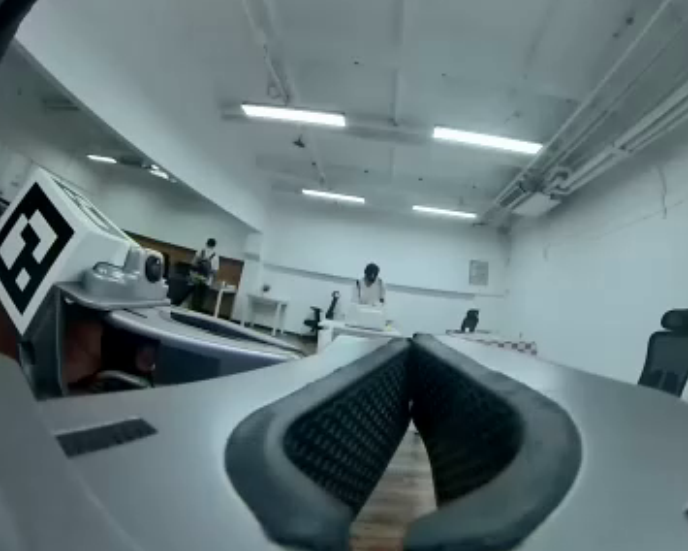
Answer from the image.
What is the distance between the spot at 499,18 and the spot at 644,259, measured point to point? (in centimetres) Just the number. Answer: 297.6
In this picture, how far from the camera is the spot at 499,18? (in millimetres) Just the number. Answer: 1772
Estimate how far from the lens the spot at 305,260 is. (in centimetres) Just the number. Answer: 648.2
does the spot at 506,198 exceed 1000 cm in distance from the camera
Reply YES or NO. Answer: NO
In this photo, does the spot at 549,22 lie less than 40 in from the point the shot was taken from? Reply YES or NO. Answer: NO
